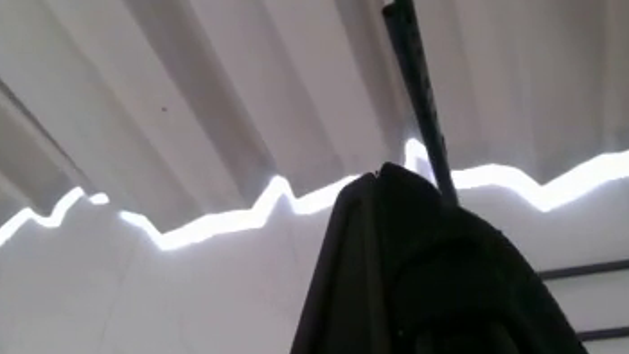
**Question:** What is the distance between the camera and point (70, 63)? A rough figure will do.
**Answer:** Maybe 123 centimeters.

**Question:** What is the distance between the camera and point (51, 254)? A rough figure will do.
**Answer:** Maybe 163 centimeters.

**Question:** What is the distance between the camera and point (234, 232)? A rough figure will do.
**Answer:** Maybe 146 centimeters.

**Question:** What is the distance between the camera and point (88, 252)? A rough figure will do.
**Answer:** Maybe 159 centimeters.

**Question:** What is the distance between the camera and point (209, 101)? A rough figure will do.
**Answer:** Maybe 129 centimeters.

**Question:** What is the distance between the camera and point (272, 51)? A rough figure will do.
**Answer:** Maybe 119 centimeters.

